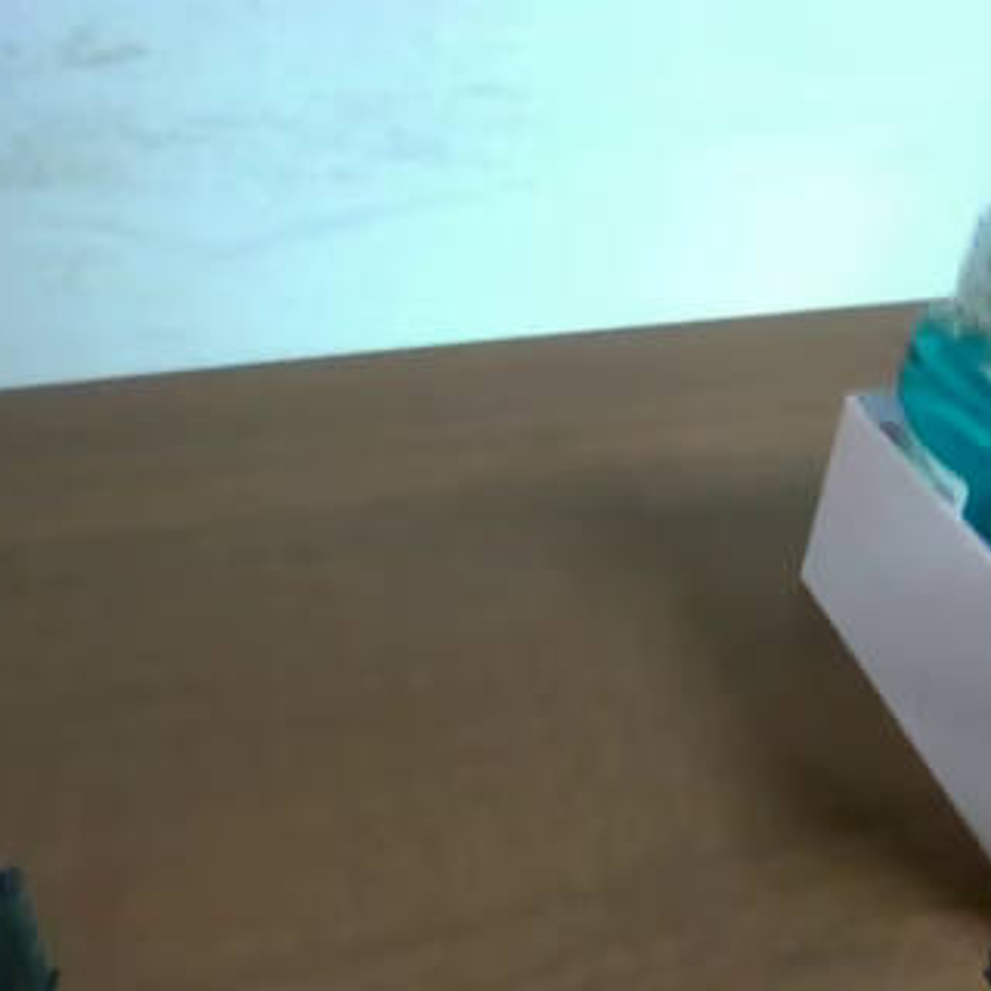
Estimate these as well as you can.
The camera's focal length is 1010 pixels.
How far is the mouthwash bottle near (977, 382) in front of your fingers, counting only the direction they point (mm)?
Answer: 249 mm in the pointing direction.
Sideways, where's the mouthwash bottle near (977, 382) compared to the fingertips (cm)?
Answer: My estimate is 14.4 cm to the right.
